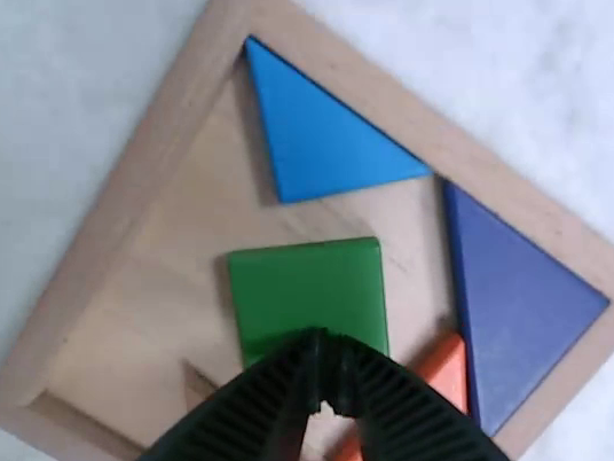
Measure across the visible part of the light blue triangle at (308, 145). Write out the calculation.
True size ≈ 2.3 cm
Endpoints: (276, 189), (341, 102)
Apparent size = sqrt((341 - 276)^2 + (189 - 102)^2) = 109 px
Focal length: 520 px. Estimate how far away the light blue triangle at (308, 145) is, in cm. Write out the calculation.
Depth = focal length * true size / apparent size = 520 * 2.3 / 109 = 11.0 cm
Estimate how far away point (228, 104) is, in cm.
11.3
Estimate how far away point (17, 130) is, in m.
0.116
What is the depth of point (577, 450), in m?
0.138
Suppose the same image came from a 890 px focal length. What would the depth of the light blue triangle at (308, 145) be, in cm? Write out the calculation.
Depth = focal length * true size / apparent size = 890 * 2.3 / 109 = 18.8 cm
